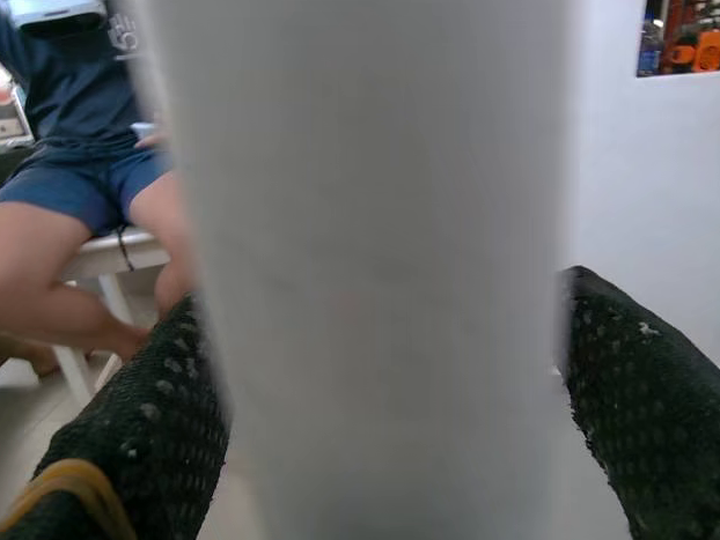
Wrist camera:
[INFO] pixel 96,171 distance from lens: 96 centimeters.
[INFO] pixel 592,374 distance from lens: 7 centimeters.
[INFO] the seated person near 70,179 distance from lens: 91 centimeters.
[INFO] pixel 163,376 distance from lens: 6 centimeters.
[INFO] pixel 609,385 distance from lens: 7 centimeters.
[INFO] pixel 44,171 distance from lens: 89 centimeters.
